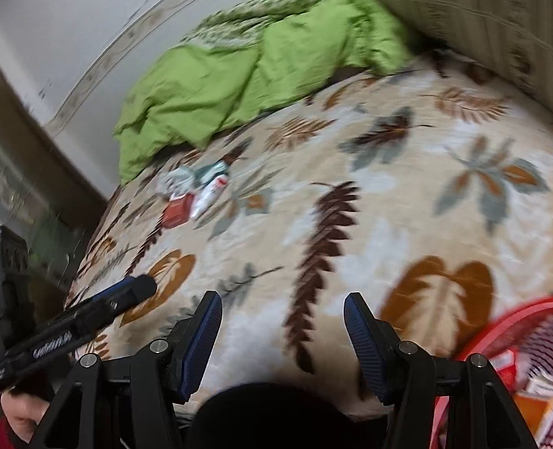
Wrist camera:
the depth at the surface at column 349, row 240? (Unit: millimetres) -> Its depth is about 257mm.
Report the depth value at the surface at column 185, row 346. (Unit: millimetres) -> Roughly 76mm from the viewpoint.
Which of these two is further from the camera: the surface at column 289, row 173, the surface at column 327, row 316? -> the surface at column 289, row 173
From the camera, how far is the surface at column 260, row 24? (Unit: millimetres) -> Roughly 614mm.
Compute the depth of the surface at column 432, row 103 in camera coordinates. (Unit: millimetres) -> Its depth is about 348mm.
